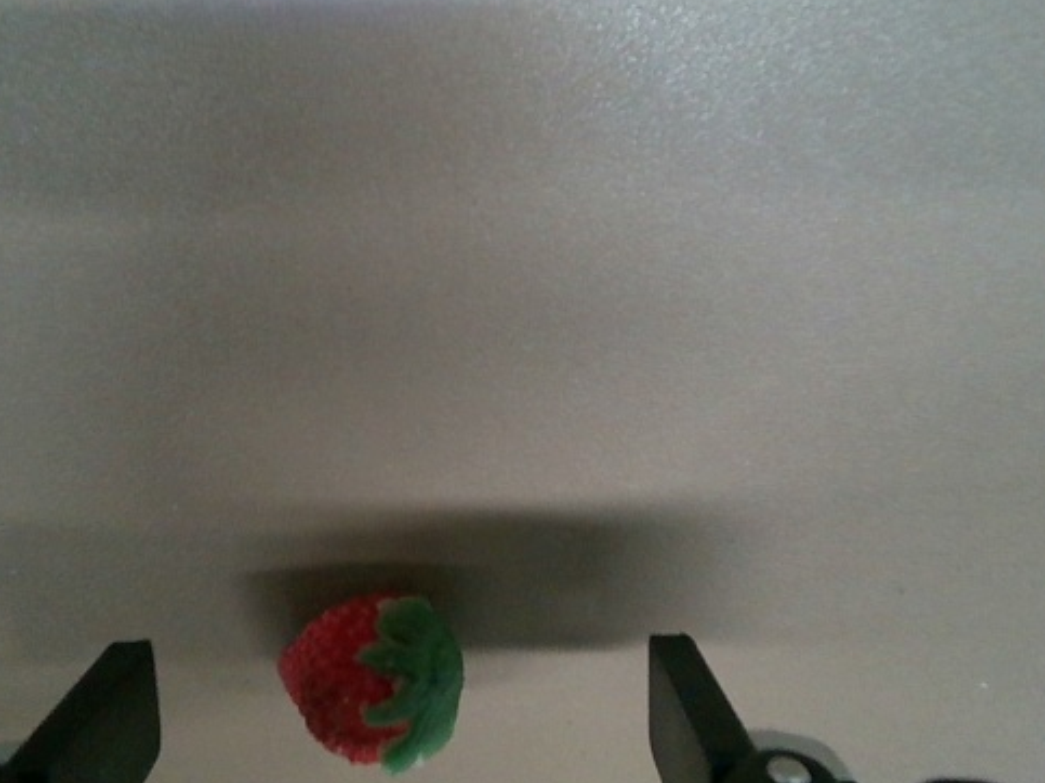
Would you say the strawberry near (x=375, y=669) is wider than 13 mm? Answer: Yep
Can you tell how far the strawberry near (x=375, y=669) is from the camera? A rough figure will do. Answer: 15 cm
